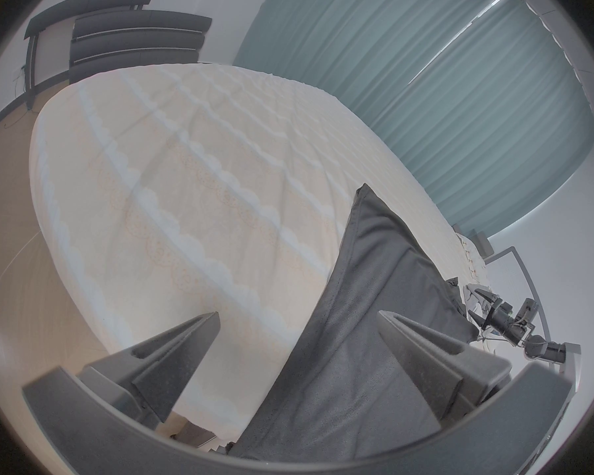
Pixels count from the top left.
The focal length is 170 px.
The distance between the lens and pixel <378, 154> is 65.3 cm.
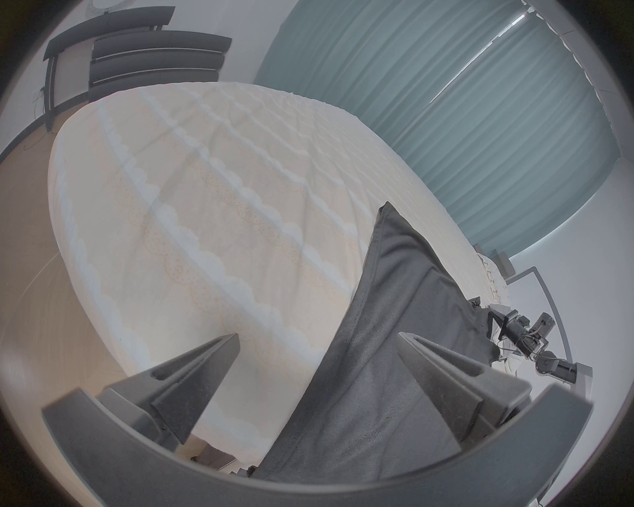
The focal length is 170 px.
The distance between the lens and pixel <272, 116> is 29.4 cm.
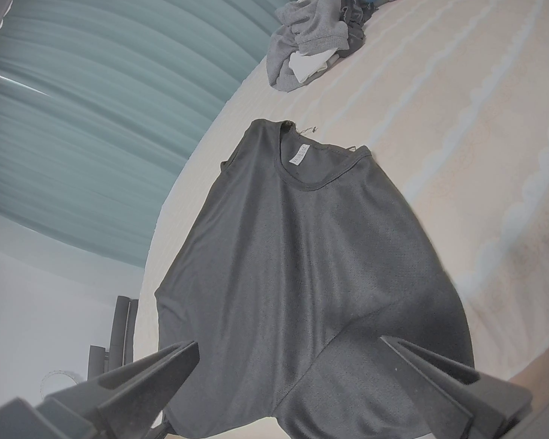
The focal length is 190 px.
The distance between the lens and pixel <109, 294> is 176.2 cm.
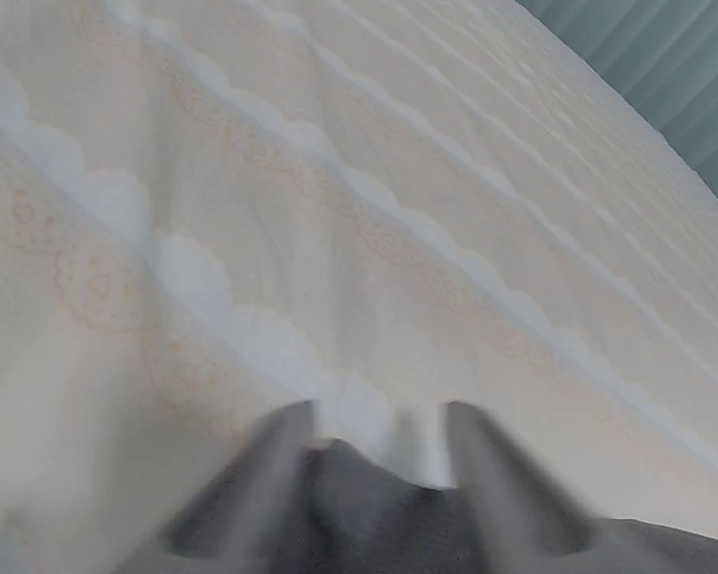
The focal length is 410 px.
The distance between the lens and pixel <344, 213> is 14.2 cm.
